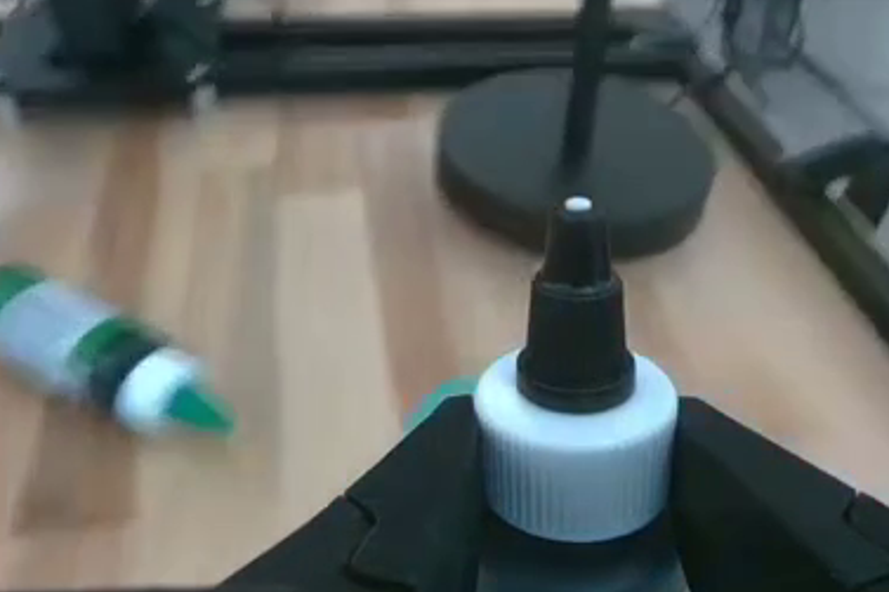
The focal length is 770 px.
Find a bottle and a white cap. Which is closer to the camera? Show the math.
Bottle: at (90, 357), depth ≈ 27.1 cm
White cap: at (574, 465), depth ≈ 9.1 cm
Comparison: 9.1 < 27.1
Closer: white cap
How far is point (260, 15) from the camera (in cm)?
51.4
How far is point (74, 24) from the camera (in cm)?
42.6
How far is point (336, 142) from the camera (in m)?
0.442
